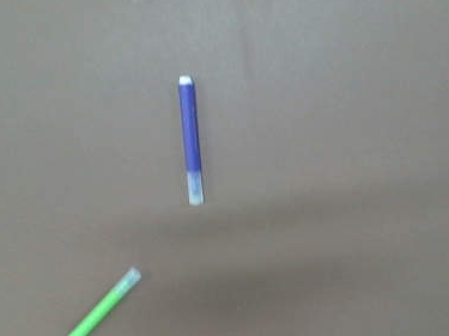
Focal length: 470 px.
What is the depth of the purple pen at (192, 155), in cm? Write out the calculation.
Physical size ≈ 13.7 cm
Edges: (185, 75), (197, 205)
Size in pixels = √((197 − 185)² + (205 − 75)²) = 131 px
Depth = focal length × physical size ÷ size in pixels = 470 × 13.7 ÷ 131 = 49.2 cm
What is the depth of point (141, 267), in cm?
54.3
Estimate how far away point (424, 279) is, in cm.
53.2
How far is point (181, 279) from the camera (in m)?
0.545
